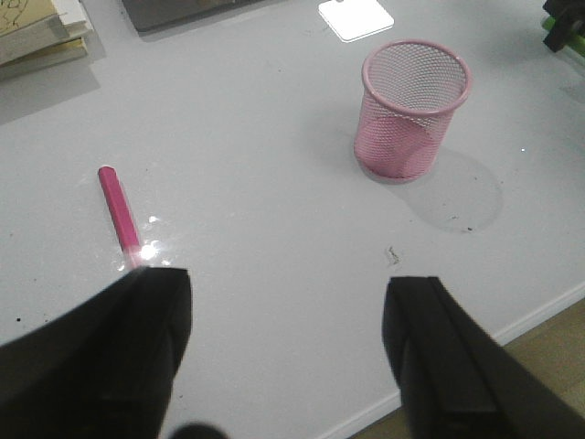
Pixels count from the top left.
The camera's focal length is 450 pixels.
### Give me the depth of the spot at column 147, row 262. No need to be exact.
Around 39 centimetres.

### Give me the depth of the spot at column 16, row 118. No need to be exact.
Around 48 centimetres.

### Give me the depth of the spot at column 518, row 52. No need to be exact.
Around 53 centimetres.

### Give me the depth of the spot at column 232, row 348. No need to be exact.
Around 35 centimetres.

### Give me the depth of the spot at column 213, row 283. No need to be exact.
Around 38 centimetres.

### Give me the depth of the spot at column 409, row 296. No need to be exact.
Around 10 centimetres.

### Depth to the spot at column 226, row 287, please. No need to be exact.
Around 38 centimetres.

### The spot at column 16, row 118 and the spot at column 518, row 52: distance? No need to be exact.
Around 57 centimetres.

